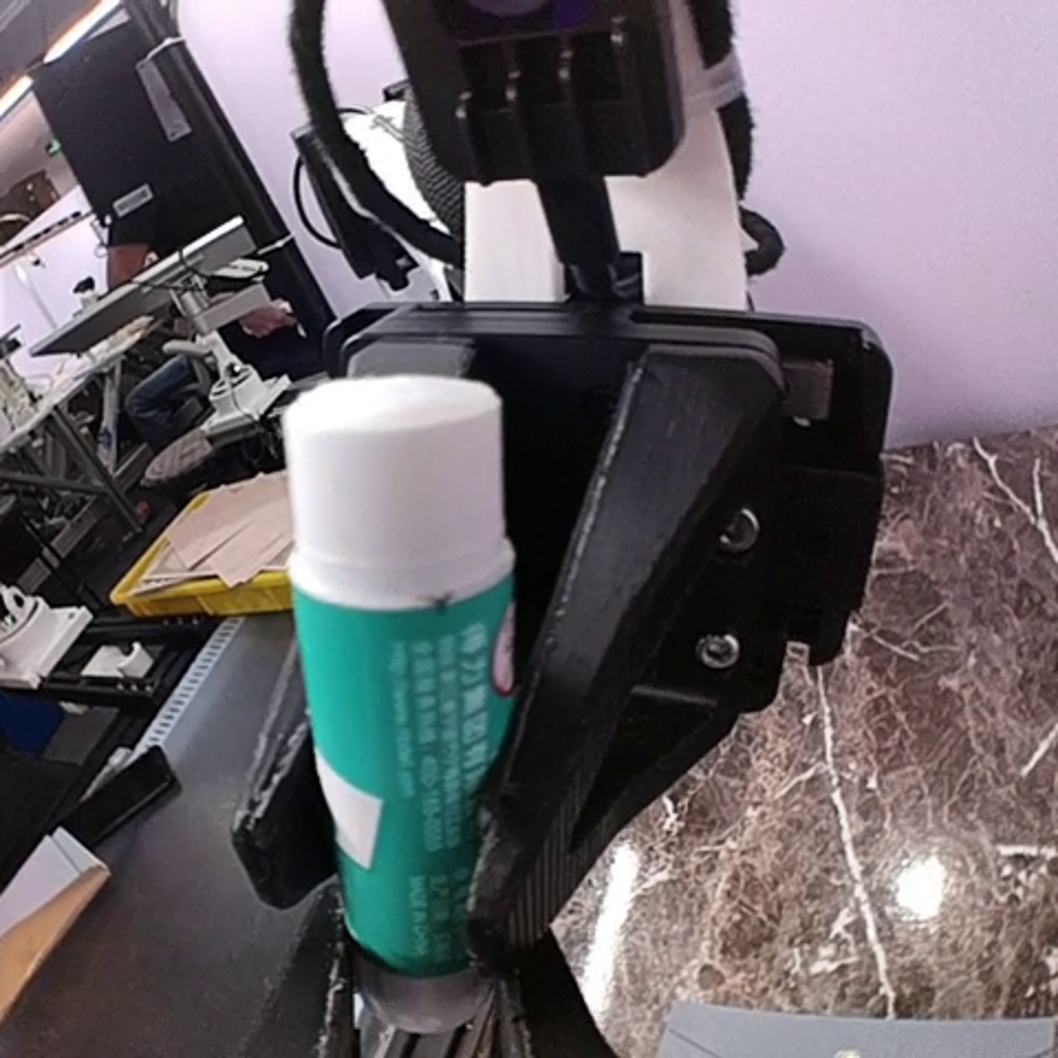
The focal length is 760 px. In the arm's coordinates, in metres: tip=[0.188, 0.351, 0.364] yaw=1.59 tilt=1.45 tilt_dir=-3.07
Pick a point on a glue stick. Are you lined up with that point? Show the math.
Glue stick: at (397, 728)
Going straight down, the gripper lands at: (422, 914)
Offset right in the picture ≈ 0.017 m (measured in the arm's xy plane; from this camera angle, the point appears left of the landing spot)
Offset up in the picture ≈ -0.007 m (measured in the arm's xy plane; from this camera angle, the point appears above the landing spot)
Picture right, in the arm's axes = (cos(yaw), sin(yaw)) = (cos(1.59), sin(1.59)) = (-0.019, 1.000)
Picture up, in the arm's axes = (-sin(yaw), cos(yaw)) = (-1.000, -0.019)
Move = offset right × picture right + offset up × picture up = 0.017 × (-0.019, 1.000) + (-0.007) × (-1.000, -0.019) = (0.007, 0.017) m
Goal = tip + move = (0.188, 0.351) + (0.007, 0.017) = (0.195, 0.368) m
Distance to move = √(0.007² + 0.017²) = 0.018 m
Lined up (within 0.02 m)? 0.018 < 0.02, so yes
